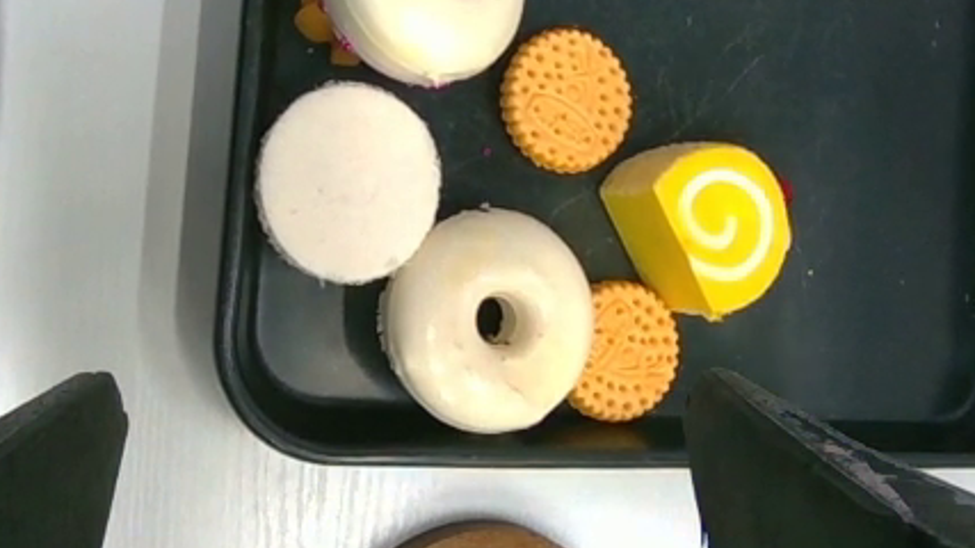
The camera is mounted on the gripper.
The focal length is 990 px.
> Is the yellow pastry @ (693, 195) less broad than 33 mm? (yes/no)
No.
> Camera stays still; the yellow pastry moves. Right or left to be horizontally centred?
Left.
